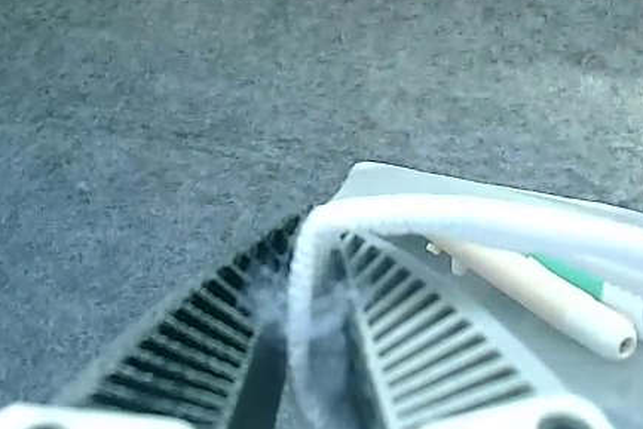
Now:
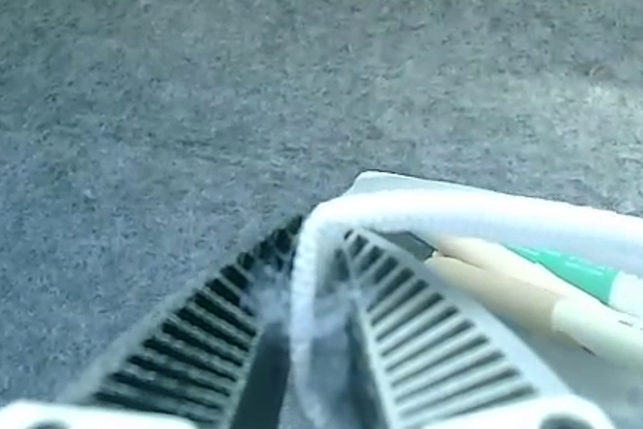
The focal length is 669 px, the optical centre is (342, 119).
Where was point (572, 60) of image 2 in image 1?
[565, 49]
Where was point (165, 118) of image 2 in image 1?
[159, 109]
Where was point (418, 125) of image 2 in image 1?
[411, 115]
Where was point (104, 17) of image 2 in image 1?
[96, 8]
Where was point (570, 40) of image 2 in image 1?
[563, 30]
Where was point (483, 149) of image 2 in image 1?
[476, 138]
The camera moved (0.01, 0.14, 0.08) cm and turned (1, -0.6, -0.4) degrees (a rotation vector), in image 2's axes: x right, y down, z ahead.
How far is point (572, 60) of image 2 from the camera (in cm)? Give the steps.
Match in image 1: (565, 49)
Lens distortion: small
Corrected for the turn = (565, 49) rotated by (-1, 0.6, 0.4) degrees = (573, 62)
Disparity in y = 62 - 60 = 2 px, too small to triangulate
Estimated depth ≈ 31.3 cm
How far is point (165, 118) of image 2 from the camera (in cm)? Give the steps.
Match in image 1: (159, 109)
Lens distortion: small
Corrected for the turn = (159, 109) rotated by (-1, 0.6, 0.4) degrees = (167, 119)
Disparity in x = 167 - 165 = 2 px, too small to triangulate
Estimated depth ≈ 32.3 cm
